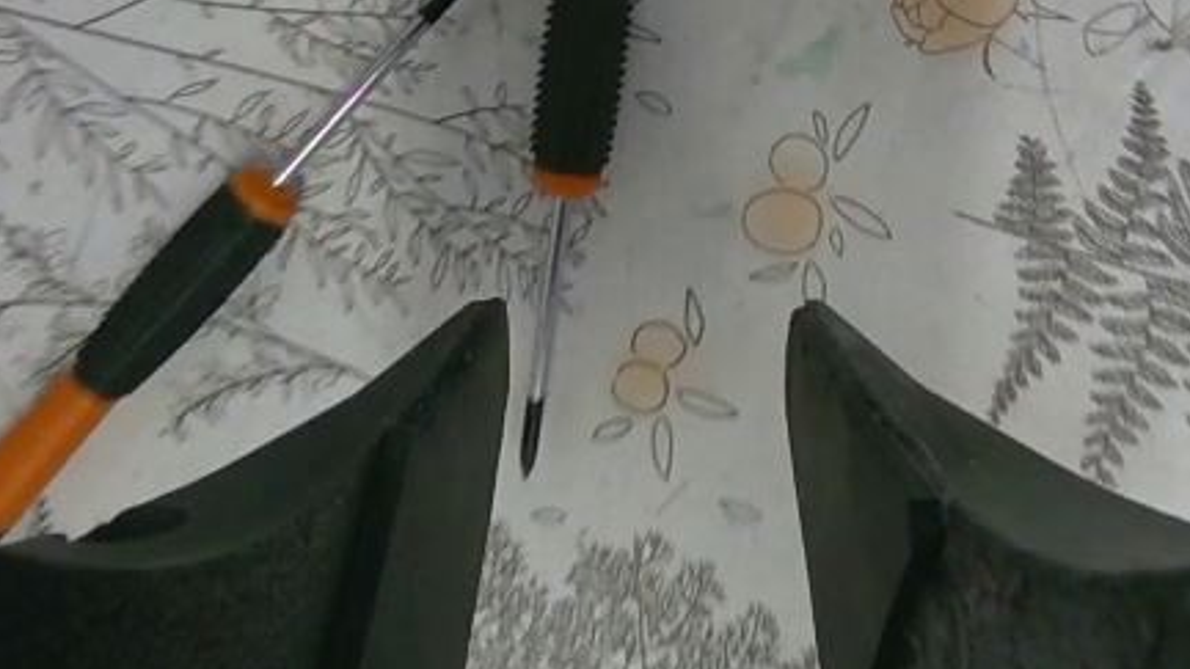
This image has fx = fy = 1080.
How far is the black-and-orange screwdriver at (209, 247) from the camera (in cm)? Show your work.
True span ≈ 1.3 cm
Edge pixels: (182, 223), (244, 278)
Span in pixels = √((244 - 182)² + (278 - 223)²) = 83 px
Distance = focal length · true span / span in pixels = 1080 · 1.3 / 83 = 16.9 cm
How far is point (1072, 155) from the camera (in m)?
0.17
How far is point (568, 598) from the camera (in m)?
0.19
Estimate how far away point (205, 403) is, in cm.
18.6
